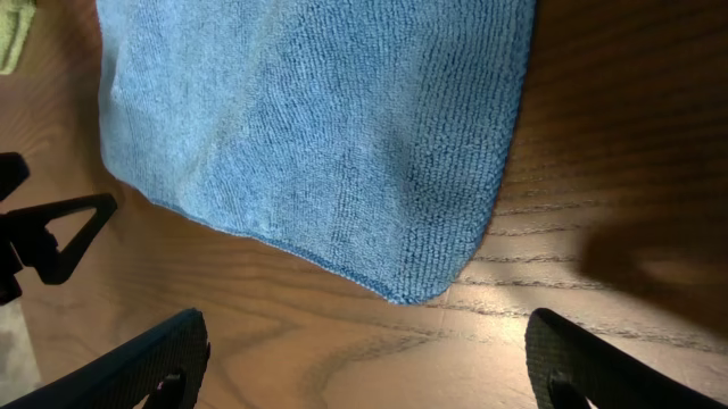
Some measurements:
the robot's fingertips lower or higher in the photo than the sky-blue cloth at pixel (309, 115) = lower
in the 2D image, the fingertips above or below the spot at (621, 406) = above
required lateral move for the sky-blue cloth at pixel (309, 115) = left
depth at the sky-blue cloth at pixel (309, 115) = 15.5 cm
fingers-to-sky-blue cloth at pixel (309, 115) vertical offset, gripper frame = up by 4.0 cm
